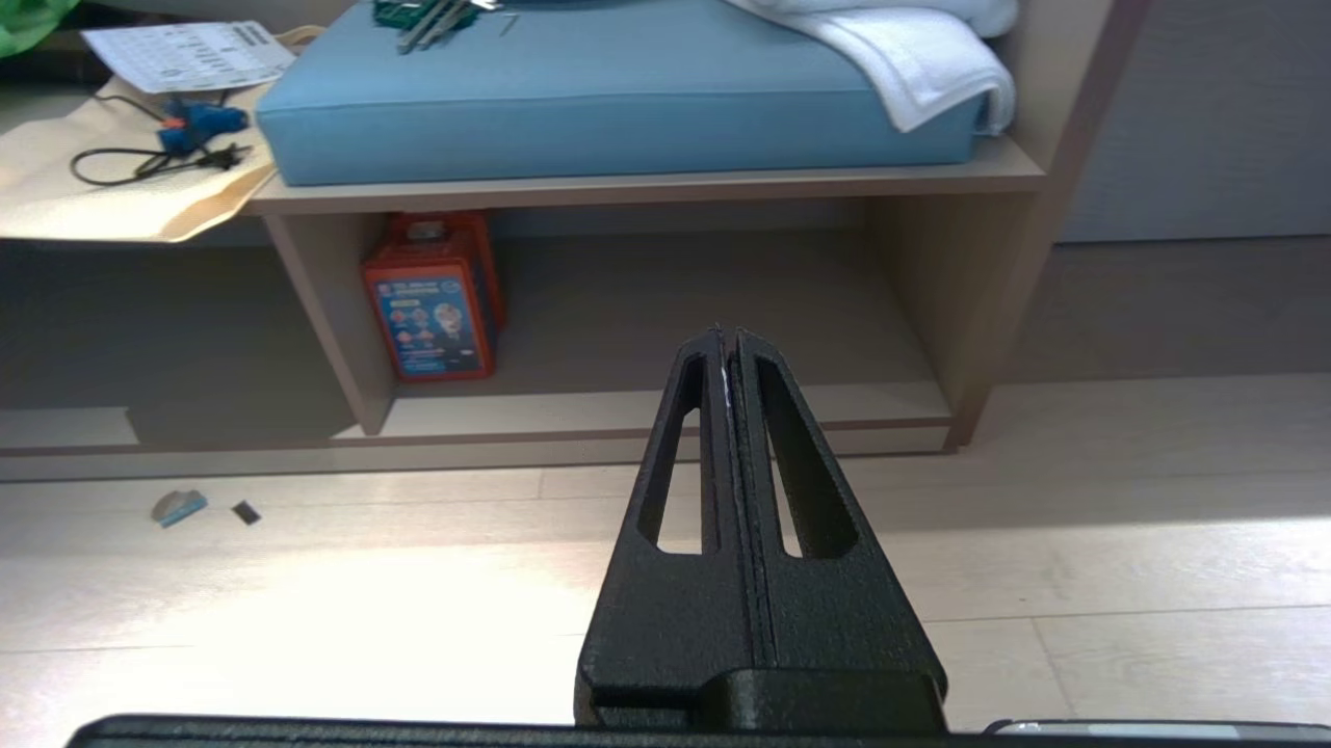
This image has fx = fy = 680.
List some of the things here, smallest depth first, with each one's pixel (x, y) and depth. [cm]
1. white towel: [921, 63], 64.8 cm
2. blue cushion: [604, 86], 66.0 cm
3. beige paper sheet: [41, 197], 68.1 cm
4. red plastic box: [432, 283], 89.6 cm
5. blue plastic piece: [177, 506], 92.7 cm

